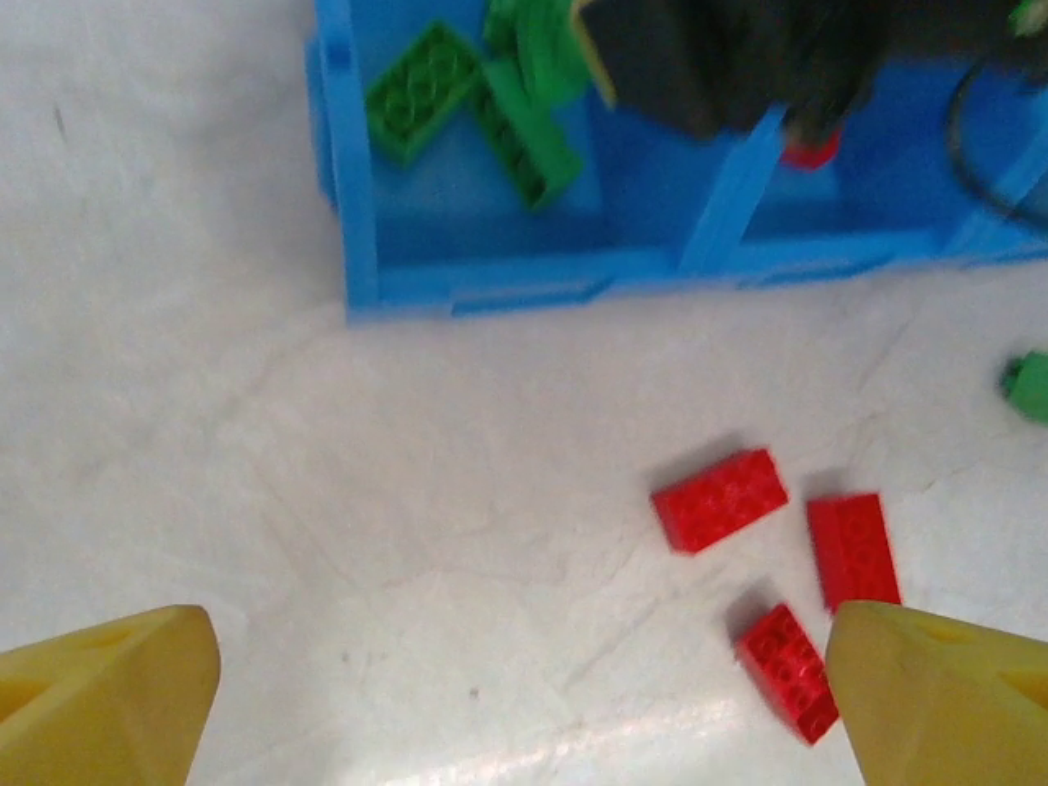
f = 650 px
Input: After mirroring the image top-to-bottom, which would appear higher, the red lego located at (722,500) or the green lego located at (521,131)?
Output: the red lego
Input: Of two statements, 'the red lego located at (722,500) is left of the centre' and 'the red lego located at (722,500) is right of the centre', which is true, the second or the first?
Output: the second
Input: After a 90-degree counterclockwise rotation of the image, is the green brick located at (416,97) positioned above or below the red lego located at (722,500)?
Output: below
